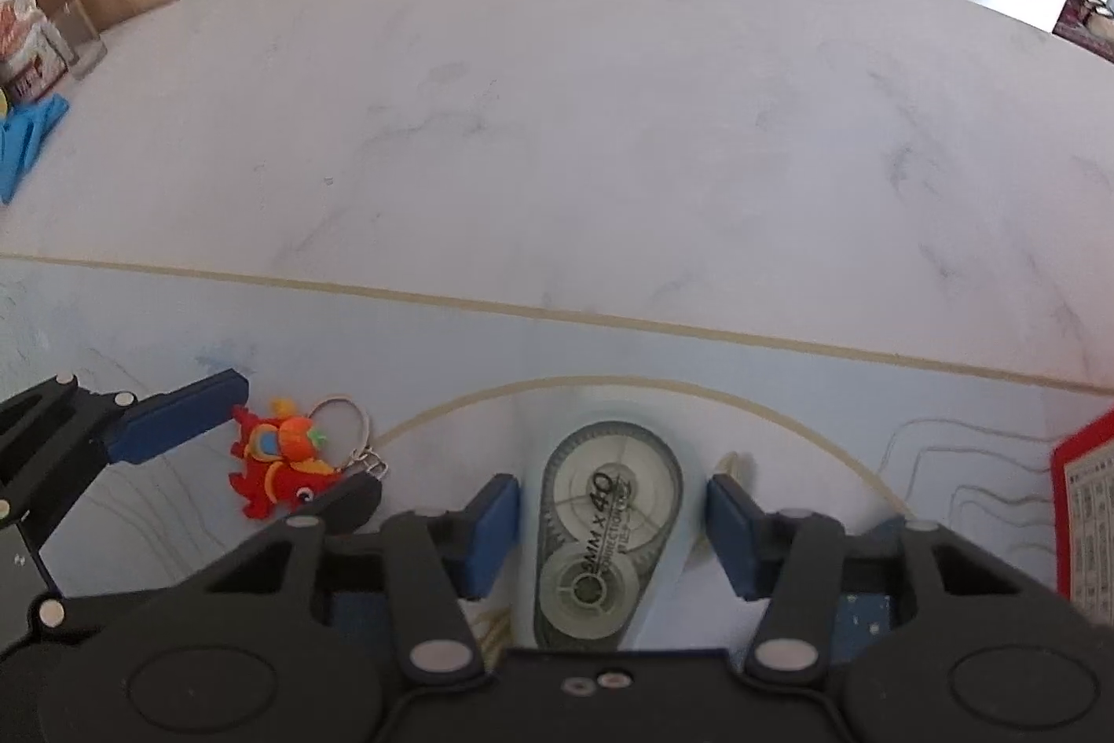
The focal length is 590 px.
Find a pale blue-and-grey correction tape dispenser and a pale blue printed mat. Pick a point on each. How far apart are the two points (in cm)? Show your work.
Pale blue-and-grey correction tape dispenser: at (606, 515), depth: about 12.7 cm
Pale blue printed mat: at (197, 326), depth: about 21.0 cm
Gap in the image plane: about 18.9 cm
Depth gap = 21.0 - 12.7 = 8.3 cm
Straight-line distance = sqrt(gap in the image plane^2 + depth gap^2) = sqrt(18.9^2 + 8.3^2) = 20.6 cm
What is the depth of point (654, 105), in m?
0.25
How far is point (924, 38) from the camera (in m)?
0.28
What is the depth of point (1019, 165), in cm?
23.0
